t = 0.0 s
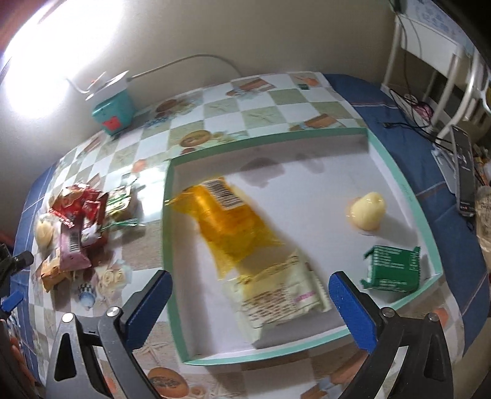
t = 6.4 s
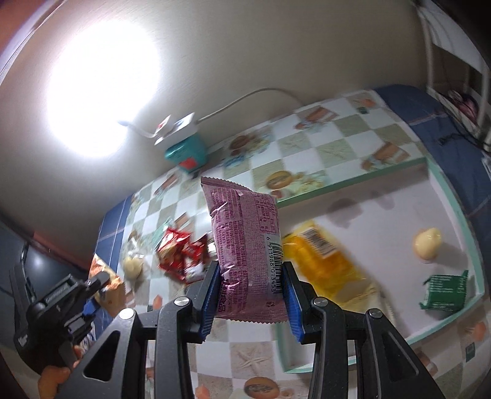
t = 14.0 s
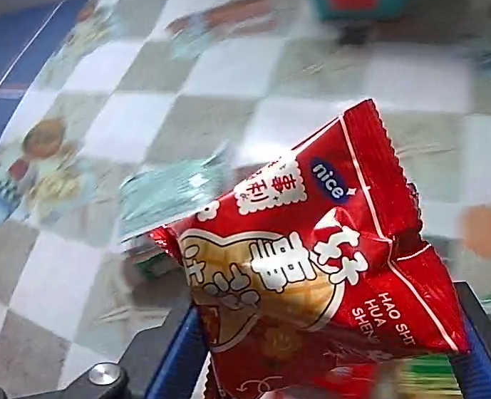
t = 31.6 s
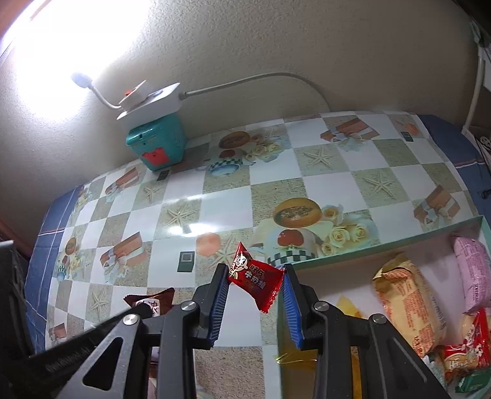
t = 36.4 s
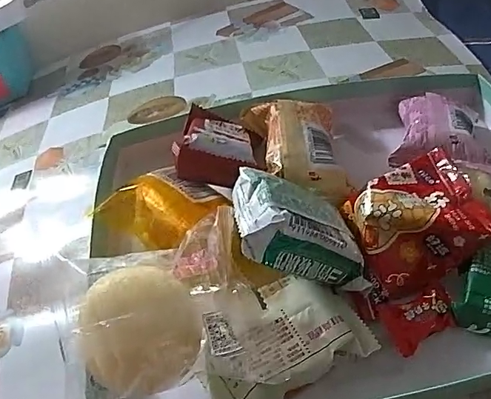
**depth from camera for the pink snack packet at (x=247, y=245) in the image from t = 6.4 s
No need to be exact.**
11 centimeters.

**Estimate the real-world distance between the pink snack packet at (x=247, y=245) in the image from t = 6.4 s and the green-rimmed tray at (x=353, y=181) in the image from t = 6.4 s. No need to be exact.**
21 centimeters.

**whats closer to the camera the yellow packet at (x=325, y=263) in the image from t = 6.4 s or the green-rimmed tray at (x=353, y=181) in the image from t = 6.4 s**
The yellow packet.

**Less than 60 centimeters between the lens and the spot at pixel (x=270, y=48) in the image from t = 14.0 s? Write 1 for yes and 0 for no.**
1

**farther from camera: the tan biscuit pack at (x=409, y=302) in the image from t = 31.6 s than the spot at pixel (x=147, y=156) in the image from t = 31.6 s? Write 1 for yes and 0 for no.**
0

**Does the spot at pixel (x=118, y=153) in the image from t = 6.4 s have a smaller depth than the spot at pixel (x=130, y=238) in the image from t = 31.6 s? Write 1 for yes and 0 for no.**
0

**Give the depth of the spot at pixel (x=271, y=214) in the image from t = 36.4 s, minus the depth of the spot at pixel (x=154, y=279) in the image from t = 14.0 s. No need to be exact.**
-4 centimeters.

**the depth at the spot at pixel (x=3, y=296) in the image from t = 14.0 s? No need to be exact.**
27 centimeters.

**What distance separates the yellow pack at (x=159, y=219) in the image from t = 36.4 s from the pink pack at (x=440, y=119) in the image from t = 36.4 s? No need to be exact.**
17 centimeters.

